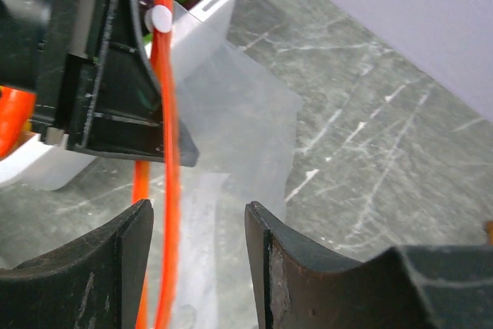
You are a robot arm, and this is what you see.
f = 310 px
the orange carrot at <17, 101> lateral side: Left.
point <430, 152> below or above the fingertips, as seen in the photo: Above.
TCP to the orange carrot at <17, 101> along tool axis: 16.7 cm.
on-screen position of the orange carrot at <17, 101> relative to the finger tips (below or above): Above.
